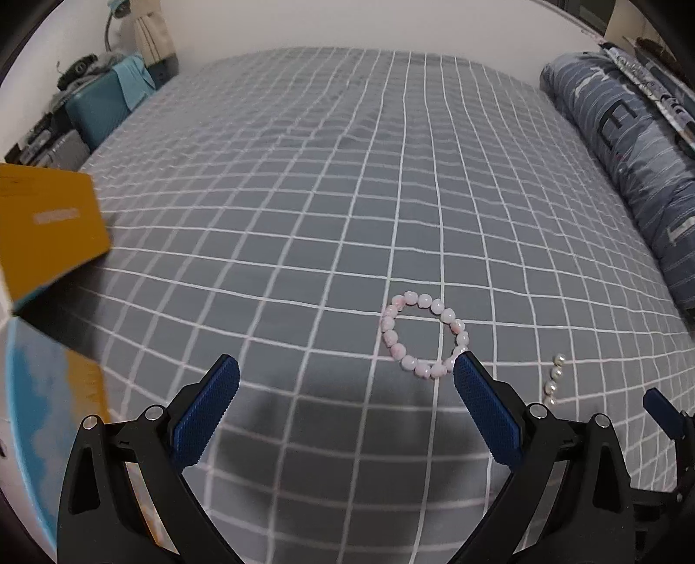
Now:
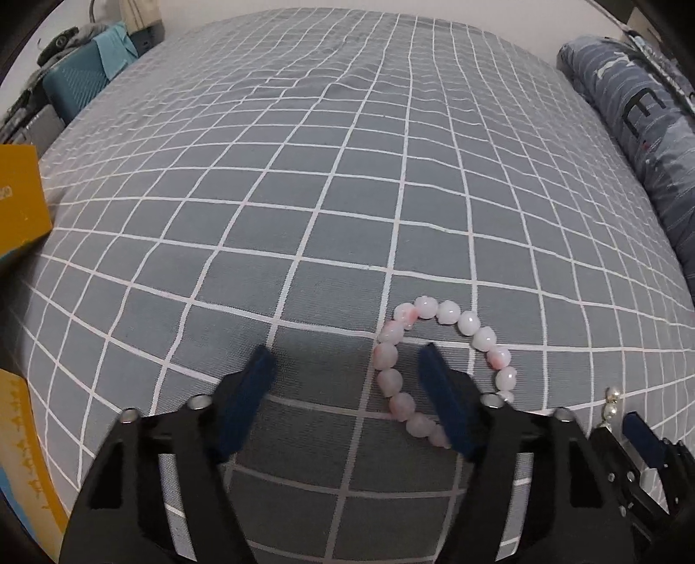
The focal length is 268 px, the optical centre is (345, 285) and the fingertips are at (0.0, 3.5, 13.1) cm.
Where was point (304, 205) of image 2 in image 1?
[333, 239]
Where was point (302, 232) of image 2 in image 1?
[333, 256]
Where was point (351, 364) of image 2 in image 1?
[367, 330]
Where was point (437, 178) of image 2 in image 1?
[421, 215]
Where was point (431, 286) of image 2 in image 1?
[415, 286]
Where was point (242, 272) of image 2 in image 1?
[297, 281]
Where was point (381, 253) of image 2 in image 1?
[383, 268]
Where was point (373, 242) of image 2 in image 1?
[378, 262]
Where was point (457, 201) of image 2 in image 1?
[434, 231]
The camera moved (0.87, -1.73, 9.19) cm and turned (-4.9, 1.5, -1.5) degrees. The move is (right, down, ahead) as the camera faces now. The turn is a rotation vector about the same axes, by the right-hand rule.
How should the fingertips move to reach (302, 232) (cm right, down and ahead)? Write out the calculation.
Same point in image 1: (333, 256)
Lens distortion: small
Without the rotation = (333, 256) rotated by (4.9, -1.5, 1.5) degrees = (327, 232)
Parallax in x = 327 - 302 = 25 px
Pixels from centre = 327 - 345 = -18 px
Depth = (focal length × move right - pixels from centre × move ahead) / parallax = (268 × 0.87 - (-18) × 9.19) / 25 = (233.16 - (-165.42)) / 25 = 398.58 / 25 = 15.9 cm
Right of the camera = (x - centre x) × depth / focal length = (302 - 345) × 15.9 / 268 = -2.6 cm
Down from the camera = (y - centre y) × depth / focal length = (232 - 285) × 15.9 / 268 = -3.1 cm
Offset = (right, down, depth) - fingertips = (-2.6, -3.1, 15.9) - (0.0, 3.5, 13.1) = (-2.6, -6.6, 2.8) cm
Would closing now pinch that exact spot? no
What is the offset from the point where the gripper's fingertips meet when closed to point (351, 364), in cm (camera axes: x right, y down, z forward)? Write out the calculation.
Same point in image 1: (367, 330)
Lens distortion: small
Without the rotation = (367, 330) rotated by (4.9, -1.5, 1.5) degrees = (359, 307)
Parallax in y = 307 - 364 = -57 px
Pixels from centre = 307 - 285 = 22 px
Depth = (focal length × move down - pixels from centre × move ahead) / parallax = (268 × (-1.73) - 22 × 9.19) / (-57) = (-463.64 - 202.18) / (-57) = -665.82 / (-57) = 11.7 cm
Right of the camera ≈ 0.3 cm
Down from the camera ≈ 3.6 cm
Offset = (right, down, depth) - fingertips = (0.3, 3.6, 11.7) - (0.0, 3.5, 13.1) = (0.3, 0.1, -1.4) cm
Would closing now pinch that exact spot? yes
